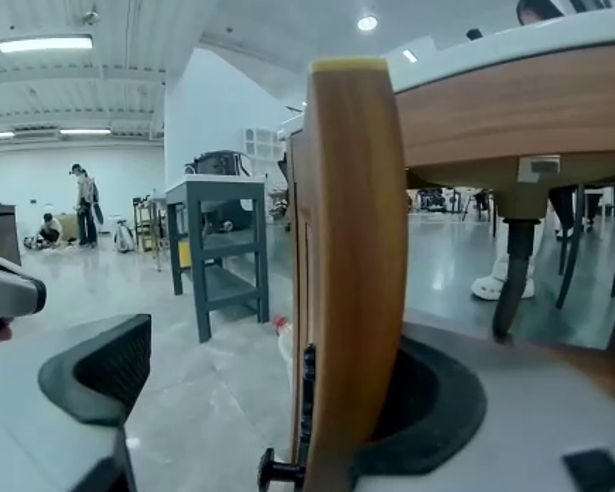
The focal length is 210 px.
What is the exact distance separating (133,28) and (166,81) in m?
0.931

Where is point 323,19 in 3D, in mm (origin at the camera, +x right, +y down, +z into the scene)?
(843, -5665, 3720)

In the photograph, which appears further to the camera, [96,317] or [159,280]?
[159,280]

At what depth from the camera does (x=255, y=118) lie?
358.1 cm

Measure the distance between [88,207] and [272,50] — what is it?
657.8 cm

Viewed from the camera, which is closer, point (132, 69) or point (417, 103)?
point (417, 103)

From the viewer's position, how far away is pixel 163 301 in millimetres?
1234

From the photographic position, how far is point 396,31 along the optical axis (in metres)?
4.026

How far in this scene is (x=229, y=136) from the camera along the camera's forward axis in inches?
124.49

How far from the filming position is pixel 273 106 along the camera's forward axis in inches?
155.17

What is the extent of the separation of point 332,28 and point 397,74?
687.4cm

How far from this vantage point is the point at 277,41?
4420mm

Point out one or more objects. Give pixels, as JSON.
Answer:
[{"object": "small black knob", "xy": [274, 472]}]

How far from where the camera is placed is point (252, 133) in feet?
11.641

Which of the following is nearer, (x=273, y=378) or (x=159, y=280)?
(x=273, y=378)

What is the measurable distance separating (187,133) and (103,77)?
1529 millimetres

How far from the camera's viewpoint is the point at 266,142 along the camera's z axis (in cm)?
383.6

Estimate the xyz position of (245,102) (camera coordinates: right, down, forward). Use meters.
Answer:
(-1.078, -2.748, 3.357)
